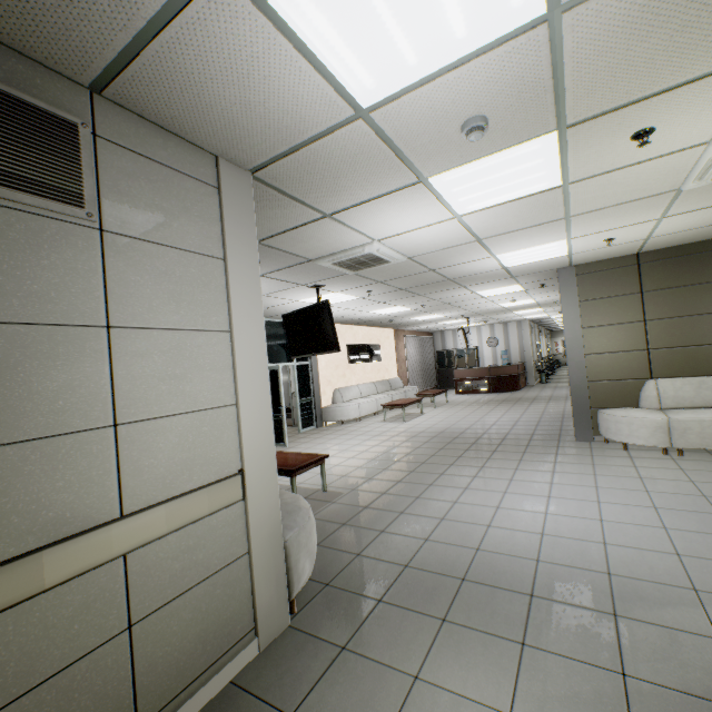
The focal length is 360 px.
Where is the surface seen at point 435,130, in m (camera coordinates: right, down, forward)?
(0.52, -1.48, 2.34)

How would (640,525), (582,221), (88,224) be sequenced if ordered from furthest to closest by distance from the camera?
(582,221)
(640,525)
(88,224)

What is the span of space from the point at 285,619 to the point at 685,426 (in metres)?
6.07

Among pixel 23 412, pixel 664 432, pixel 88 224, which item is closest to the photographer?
pixel 23 412

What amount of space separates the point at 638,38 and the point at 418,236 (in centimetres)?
263

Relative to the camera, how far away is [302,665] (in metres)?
2.18

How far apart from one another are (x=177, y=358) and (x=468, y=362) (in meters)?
18.3

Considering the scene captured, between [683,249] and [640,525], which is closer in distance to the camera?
[640,525]

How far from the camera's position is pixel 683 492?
4.10m

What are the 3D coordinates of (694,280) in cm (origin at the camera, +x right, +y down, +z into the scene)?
(552, -122, 580)

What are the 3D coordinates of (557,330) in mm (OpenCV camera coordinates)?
(18664, -2314, 32906)

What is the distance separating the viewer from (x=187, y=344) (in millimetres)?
2115

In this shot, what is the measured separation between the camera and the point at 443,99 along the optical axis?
6.77ft

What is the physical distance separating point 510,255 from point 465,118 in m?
3.72

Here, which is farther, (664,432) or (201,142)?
(664,432)

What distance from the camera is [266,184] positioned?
2.83 metres

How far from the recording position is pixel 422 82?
1941mm

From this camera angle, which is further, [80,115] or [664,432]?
[664,432]

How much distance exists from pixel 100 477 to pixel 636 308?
7721 millimetres

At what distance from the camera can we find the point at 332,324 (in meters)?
5.66

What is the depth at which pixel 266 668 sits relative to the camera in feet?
7.19

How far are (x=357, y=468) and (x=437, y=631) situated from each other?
3900 mm

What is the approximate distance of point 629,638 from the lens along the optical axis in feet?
7.11
